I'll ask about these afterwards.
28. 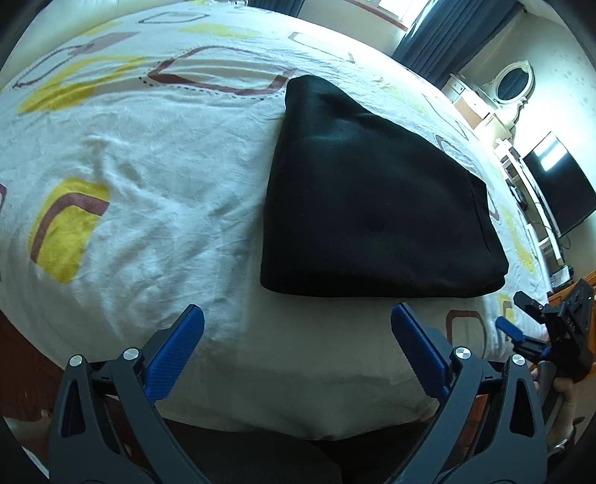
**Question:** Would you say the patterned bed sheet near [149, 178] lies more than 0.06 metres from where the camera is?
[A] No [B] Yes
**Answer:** [B] Yes

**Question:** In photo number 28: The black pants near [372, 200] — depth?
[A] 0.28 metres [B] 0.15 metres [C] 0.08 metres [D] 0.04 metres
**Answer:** [B] 0.15 metres

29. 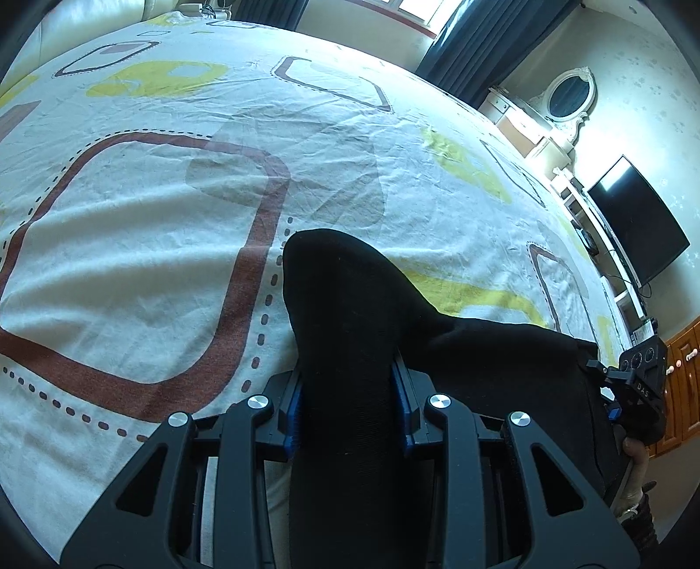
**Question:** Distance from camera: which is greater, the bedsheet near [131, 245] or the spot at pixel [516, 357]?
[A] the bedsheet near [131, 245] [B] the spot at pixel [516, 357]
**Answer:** [B] the spot at pixel [516, 357]

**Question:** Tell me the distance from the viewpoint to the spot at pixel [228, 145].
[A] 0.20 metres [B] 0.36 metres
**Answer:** [A] 0.20 metres

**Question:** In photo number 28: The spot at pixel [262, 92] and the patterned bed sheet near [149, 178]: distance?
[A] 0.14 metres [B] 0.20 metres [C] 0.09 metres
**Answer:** [B] 0.20 metres

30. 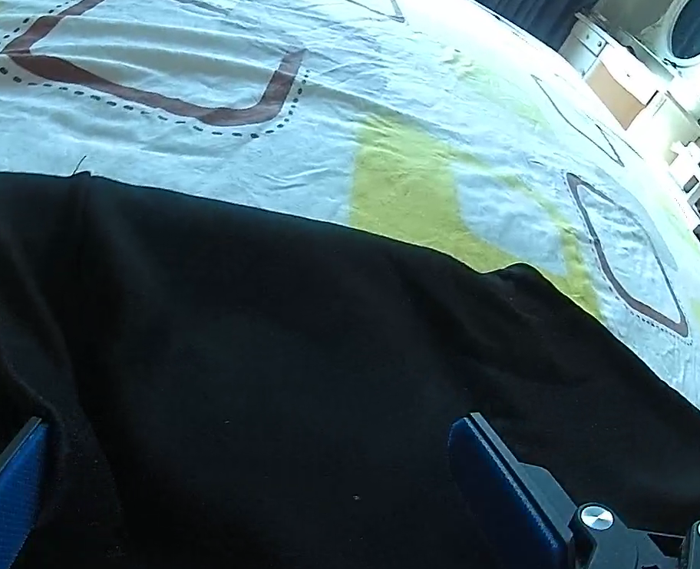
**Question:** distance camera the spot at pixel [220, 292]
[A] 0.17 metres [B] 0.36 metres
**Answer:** [A] 0.17 metres

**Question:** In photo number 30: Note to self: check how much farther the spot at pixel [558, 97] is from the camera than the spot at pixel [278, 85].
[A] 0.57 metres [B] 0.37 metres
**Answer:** [A] 0.57 metres

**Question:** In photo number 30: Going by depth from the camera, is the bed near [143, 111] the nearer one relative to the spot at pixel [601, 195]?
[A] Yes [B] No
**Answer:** [A] Yes

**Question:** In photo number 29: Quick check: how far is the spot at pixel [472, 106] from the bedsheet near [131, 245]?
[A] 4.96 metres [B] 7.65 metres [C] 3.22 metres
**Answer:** [C] 3.22 metres

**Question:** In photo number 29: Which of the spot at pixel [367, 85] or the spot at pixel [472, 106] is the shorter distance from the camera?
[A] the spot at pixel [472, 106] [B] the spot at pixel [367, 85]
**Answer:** [B] the spot at pixel [367, 85]

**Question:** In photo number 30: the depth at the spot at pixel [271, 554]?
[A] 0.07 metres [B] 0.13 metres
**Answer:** [B] 0.13 metres

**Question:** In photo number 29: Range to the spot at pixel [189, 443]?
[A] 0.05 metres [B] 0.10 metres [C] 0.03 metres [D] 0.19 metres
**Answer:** [A] 0.05 metres

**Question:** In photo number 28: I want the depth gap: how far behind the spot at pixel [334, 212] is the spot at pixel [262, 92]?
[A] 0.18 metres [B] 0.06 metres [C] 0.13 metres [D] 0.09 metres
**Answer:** [C] 0.13 metres

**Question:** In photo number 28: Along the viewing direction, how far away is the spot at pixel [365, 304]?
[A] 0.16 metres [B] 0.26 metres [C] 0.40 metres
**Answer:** [A] 0.16 metres

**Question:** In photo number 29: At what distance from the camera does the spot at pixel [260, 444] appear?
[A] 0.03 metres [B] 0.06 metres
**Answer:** [B] 0.06 metres

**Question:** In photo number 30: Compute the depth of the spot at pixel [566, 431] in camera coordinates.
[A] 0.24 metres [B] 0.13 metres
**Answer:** [A] 0.24 metres

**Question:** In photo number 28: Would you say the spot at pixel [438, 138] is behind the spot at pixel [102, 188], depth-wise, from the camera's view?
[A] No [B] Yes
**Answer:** [B] Yes

